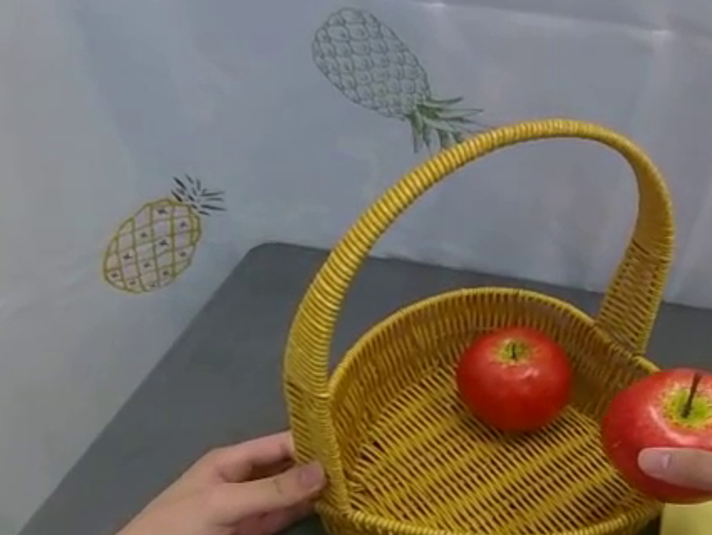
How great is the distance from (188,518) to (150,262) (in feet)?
1.373

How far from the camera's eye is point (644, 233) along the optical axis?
47.0 centimetres

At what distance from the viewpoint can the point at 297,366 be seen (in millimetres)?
376

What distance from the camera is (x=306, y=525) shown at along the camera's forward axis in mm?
519

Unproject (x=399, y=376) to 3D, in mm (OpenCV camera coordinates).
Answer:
(34, 94, 597)

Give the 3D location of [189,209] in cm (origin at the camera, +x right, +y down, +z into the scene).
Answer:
(-15.3, -5.7, 78.1)

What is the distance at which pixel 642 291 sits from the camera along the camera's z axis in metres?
0.500

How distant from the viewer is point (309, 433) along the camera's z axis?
40.2 cm

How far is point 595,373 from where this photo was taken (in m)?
0.571

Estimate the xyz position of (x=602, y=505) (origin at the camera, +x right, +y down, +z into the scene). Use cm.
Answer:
(17.2, 18.5, 50.8)

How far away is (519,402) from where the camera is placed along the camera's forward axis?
0.515m

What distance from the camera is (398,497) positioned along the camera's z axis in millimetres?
523

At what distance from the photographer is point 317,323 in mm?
362
